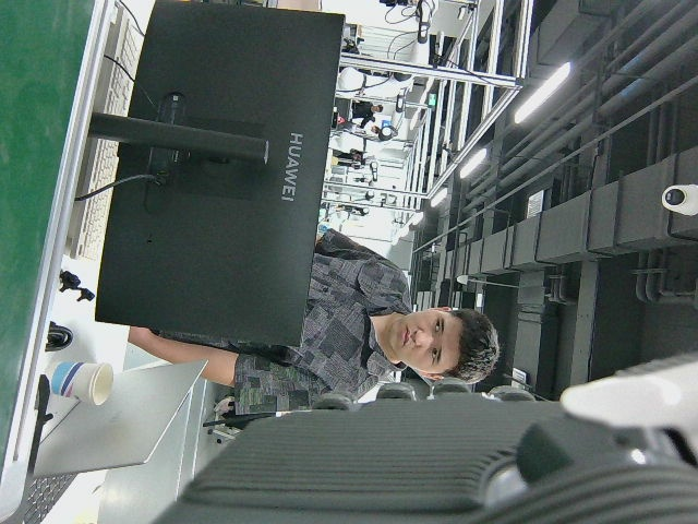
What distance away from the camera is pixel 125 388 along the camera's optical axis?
2.995 ft

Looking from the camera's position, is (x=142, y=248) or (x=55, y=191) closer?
(x=55, y=191)

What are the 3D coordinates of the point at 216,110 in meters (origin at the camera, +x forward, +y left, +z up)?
(0.813, 0.215, 0.249)

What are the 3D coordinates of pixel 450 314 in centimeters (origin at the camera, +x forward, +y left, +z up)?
(113.3, -22.5, -11.0)

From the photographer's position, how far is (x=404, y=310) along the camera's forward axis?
48.77 inches

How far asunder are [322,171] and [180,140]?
0.217 metres

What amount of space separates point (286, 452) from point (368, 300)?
1.118m

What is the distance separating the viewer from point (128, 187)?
0.805 meters

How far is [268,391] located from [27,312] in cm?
84.3

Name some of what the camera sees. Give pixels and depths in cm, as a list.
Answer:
- person seated [360,329]: 118.8 cm

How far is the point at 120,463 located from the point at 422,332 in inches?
25.30

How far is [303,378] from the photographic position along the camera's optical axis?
1.149m

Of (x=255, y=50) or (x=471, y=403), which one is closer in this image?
(x=471, y=403)

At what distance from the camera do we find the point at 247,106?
0.811m

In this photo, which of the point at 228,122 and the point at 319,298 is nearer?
the point at 228,122

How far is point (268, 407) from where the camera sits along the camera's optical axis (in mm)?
1137

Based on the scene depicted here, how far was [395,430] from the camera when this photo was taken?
4.10 inches

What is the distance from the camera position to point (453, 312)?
44.88 inches
